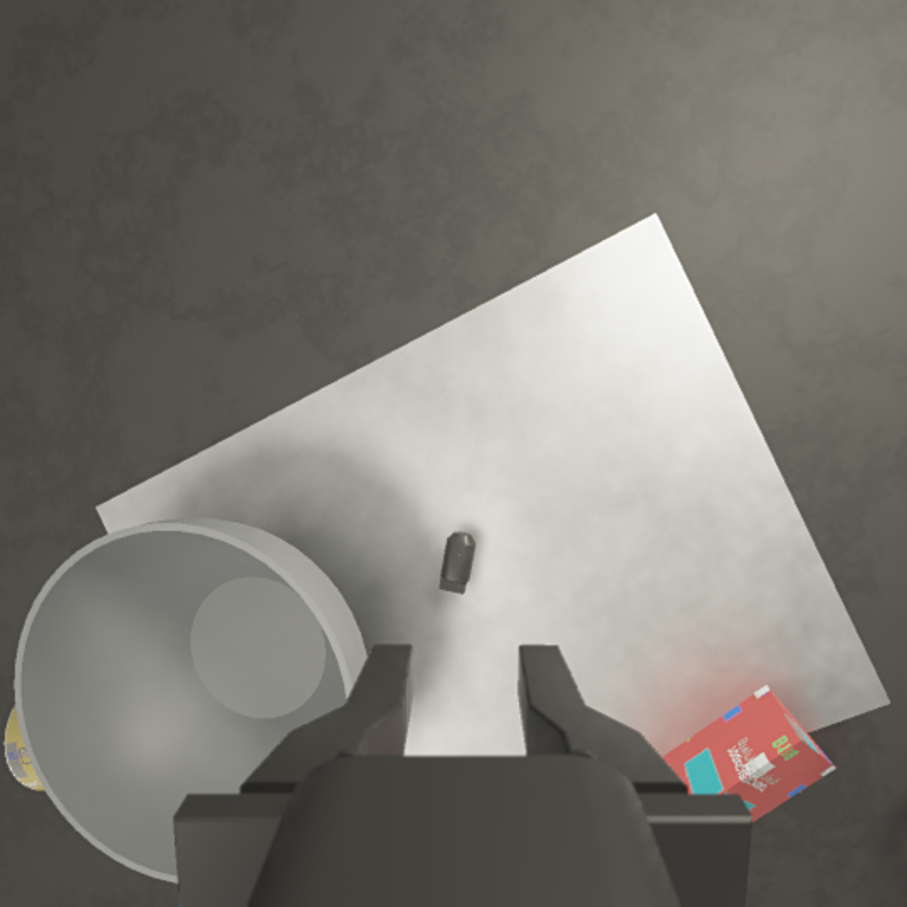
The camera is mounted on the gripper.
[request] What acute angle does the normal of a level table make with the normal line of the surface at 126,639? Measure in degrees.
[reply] 51 deg
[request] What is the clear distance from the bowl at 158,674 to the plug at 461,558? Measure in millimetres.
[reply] 66 mm
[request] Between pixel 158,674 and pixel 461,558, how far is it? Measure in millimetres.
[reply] 273 mm
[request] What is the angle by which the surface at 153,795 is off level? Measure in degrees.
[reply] 68 deg
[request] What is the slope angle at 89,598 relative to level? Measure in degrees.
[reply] 73 deg
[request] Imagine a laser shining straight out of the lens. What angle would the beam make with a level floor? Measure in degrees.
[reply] 78 deg
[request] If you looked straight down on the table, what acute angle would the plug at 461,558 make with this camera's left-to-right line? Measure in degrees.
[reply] 80 deg
